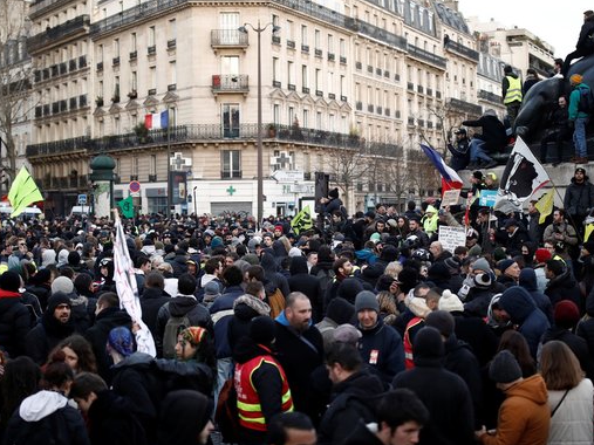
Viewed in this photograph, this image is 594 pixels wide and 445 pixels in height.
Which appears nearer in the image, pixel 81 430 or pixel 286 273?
pixel 81 430

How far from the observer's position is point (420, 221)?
19.7 meters

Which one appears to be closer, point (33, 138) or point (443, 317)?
point (443, 317)

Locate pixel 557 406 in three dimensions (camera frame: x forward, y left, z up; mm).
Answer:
(5181, -1570, -1114)

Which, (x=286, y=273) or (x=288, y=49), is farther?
(x=288, y=49)

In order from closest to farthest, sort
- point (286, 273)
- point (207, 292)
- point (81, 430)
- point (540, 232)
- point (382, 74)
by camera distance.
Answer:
1. point (81, 430)
2. point (207, 292)
3. point (286, 273)
4. point (540, 232)
5. point (382, 74)

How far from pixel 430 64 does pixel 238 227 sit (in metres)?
47.3

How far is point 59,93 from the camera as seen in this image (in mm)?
60319

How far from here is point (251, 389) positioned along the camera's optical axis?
5371 millimetres

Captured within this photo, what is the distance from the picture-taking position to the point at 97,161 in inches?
1056

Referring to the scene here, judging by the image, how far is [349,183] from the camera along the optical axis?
165 ft

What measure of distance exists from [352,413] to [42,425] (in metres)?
1.68

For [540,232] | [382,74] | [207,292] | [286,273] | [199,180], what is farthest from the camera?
[382,74]

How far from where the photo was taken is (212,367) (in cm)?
629

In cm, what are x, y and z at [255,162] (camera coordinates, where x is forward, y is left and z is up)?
(4730, 230, 338)

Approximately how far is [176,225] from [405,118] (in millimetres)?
42047

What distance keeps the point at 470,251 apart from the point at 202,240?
879 centimetres

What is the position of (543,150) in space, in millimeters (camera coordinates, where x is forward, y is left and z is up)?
(15983, -4620, 1357)

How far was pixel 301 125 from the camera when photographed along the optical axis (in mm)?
49513

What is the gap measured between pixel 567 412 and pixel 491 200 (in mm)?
9916

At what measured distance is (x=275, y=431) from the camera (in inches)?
133

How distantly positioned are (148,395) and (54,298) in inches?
85.4

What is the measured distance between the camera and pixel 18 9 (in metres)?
63.5
